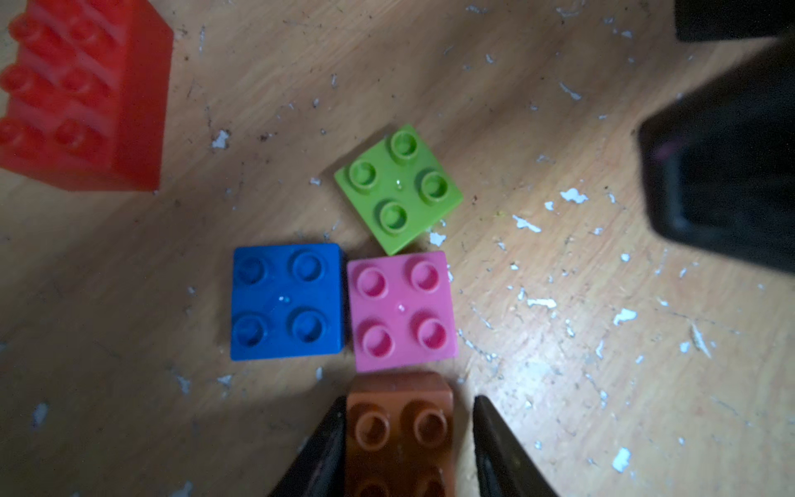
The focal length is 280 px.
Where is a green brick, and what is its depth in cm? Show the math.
Location: (401, 192)
Opposite edges: (371, 148), (427, 228)
Size in pixels = sqrt((427 - 371)^2 + (228 - 148)^2) = 98 px
True size ≈ 3.0 cm
Depth = focal length * true size / size in pixels = 280 * 3.0 / 98 = 8.6 cm
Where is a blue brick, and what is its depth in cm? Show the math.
Location: (288, 294)
Opposite edges: (231, 304), (343, 299)
Size in pixels = sqrt((343 - 231)^2 + (304 - 299)^2) = 112 px
True size ≈ 3.0 cm
Depth = focal length * true size / size in pixels = 280 * 3.0 / 112 = 7.5 cm
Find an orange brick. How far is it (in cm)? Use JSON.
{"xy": [398, 440], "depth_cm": 7.5}
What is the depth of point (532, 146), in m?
0.116
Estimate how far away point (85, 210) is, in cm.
9.6
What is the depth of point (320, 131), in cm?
10.8
